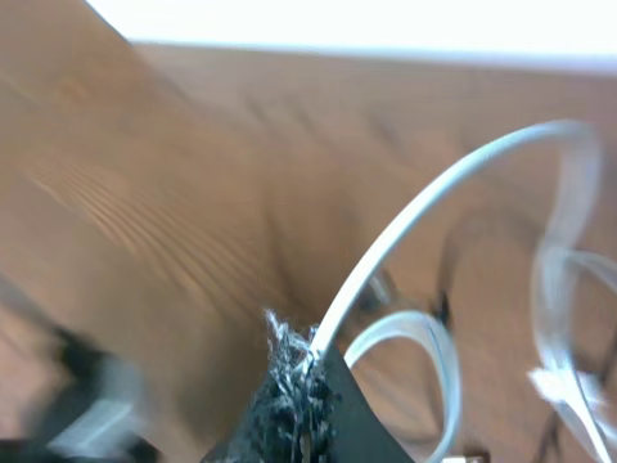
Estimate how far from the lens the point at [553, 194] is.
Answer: I'd say 12.2 in.
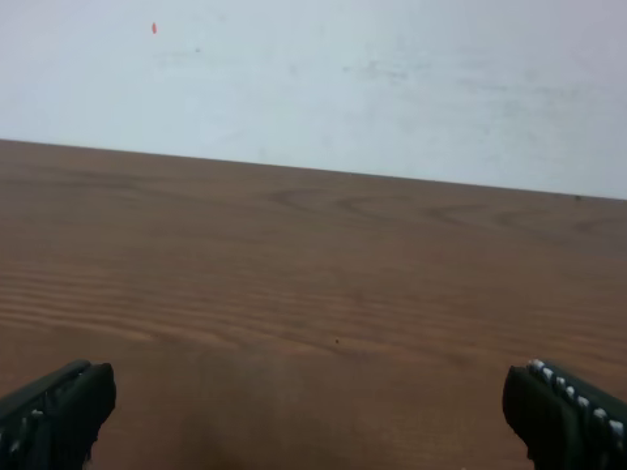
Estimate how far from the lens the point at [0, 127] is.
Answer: I'd say 23.0 in.
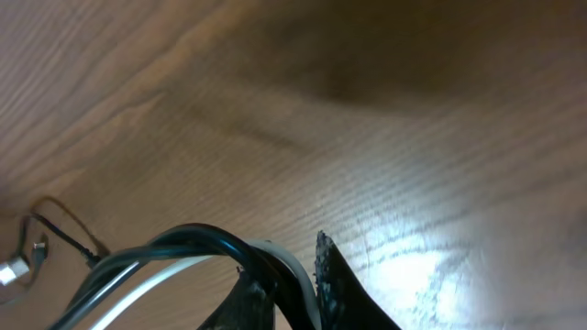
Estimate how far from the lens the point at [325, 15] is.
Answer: I'd say 6.4 in.
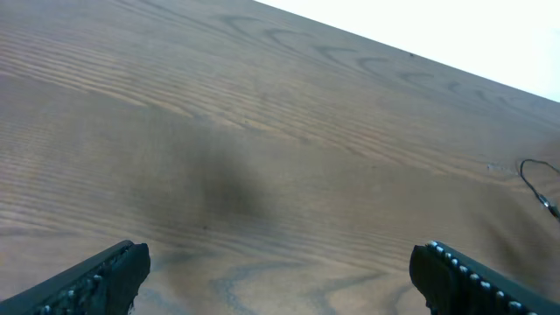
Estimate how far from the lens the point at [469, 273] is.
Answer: I'd say 2.8 in.
